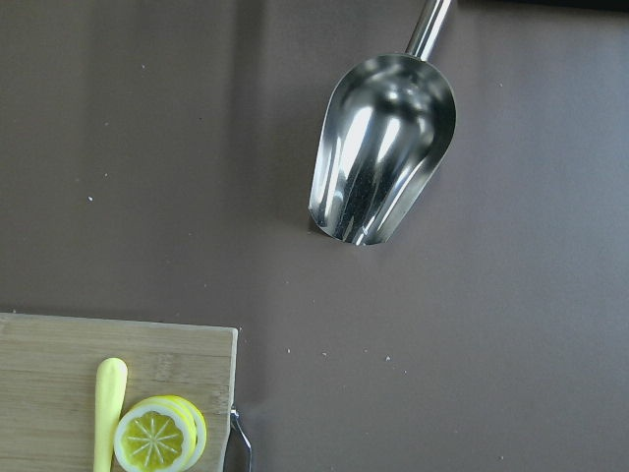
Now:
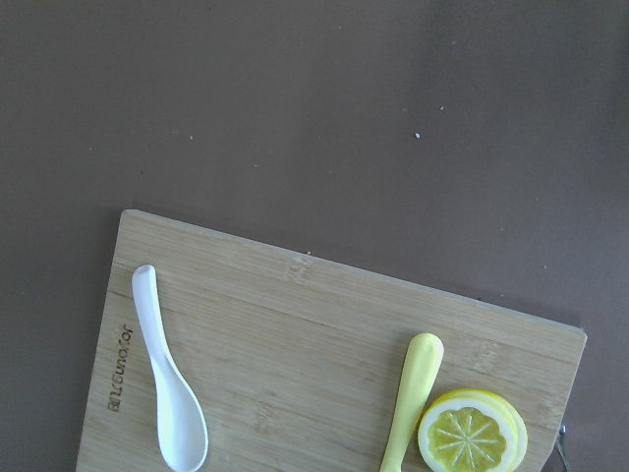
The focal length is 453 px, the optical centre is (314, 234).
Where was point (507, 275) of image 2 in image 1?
[178, 298]
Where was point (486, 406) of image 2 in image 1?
[162, 407]
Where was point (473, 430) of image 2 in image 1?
[156, 430]
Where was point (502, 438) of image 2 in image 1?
[179, 430]
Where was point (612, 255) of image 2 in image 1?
[249, 266]
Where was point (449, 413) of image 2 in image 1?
[135, 421]
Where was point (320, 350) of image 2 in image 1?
[27, 394]
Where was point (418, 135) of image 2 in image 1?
[91, 198]
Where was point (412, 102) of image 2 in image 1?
[81, 173]
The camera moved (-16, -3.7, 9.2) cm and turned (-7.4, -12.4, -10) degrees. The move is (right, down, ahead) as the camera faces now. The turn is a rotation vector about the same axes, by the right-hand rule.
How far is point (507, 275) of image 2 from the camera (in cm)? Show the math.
Same point in image 1: (178, 298)
Lens distortion: small
Corrected for the turn = (178, 298) rotated by (7.4, 12.4, 10) degrees = (277, 223)
Parallax in x = 277 - 507 = -230 px
Pixels from centre = 277 - 314 = -37 px
Depth = (focal length * move right - pixels from centre * move ahead) / parallax = (453 * (-16) - (-37) * 9.2) / (-230) = (-7248 - (-340.4)) / (-230) = -6907.6 / (-230) = 30.0 cm
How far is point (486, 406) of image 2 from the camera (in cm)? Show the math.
Same point in image 1: (162, 407)
Lens distortion: small
Corrected for the turn = (162, 407) rotated by (7.4, 12.4, 10) degrees = (248, 318)
Parallax in x = 248 - 486 = -238 px
Pixels from centre = 248 - 314 = -66 px
Depth = (focal length * move right - pixels from centre * move ahead) / parallax = (453 * (-16) - (-66) * 9.2) / (-238) = (-7248 - (-607.2)) / (-238) = -6640.8 / (-238) = 27.9 cm
